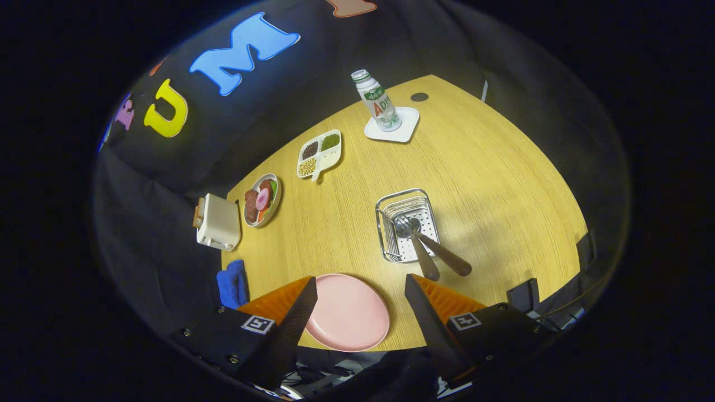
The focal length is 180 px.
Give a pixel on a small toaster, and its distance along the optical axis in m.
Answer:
(218, 222), 0.479 m

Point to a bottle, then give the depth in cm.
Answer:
(377, 100), 33.5 cm

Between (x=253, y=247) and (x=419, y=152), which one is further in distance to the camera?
(x=253, y=247)

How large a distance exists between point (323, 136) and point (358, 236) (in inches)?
15.82

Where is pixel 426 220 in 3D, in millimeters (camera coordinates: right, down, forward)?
(106, 22, 288)

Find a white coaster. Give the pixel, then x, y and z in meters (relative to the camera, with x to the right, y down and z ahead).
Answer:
(394, 129), at (0.081, -0.229, 0.421)

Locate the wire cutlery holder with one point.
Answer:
(405, 224)

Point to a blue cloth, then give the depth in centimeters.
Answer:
[232,283], 39.9 centimeters

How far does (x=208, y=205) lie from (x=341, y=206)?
1.684 ft

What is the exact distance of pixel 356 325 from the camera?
0.858 feet

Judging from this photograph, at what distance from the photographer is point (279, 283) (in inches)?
14.93

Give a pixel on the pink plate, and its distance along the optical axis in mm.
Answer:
[347,312], 279 mm

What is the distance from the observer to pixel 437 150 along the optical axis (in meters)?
0.352

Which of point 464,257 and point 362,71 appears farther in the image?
point 362,71

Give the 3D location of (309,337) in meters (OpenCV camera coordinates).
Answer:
(-0.116, 0.323, 0.289)

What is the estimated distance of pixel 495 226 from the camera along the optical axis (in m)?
0.237

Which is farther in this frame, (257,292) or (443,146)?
(257,292)

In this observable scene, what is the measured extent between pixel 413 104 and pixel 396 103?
63 mm

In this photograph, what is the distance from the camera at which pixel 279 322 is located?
7.0cm

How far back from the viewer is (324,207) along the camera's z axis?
41.6cm

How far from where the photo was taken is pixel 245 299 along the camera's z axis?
0.396m

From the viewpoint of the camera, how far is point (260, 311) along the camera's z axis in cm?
7.8

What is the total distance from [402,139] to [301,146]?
1.278 ft
